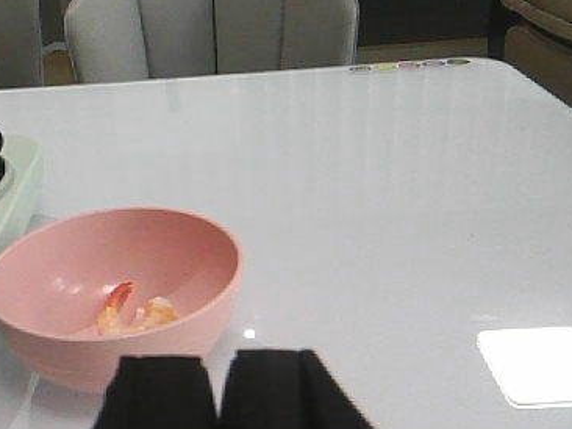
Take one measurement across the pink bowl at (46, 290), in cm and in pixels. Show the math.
Real size ≈ 12.6 cm
Edge pixels: (5, 332), (237, 249)
Size in the image = √((237 - 5)² + (332 - 249)²) = 246 px
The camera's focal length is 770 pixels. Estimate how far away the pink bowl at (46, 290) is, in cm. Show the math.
Depth = focal length × real size / size in the image = 770 × 12.6 / 246 = 39.4 cm
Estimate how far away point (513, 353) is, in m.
0.406
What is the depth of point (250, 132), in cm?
72.5
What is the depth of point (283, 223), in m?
0.555
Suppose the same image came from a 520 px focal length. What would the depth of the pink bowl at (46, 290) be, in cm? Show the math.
Depth = focal length × real size / size in the image = 520 × 12.6 / 246 = 26.6 cm
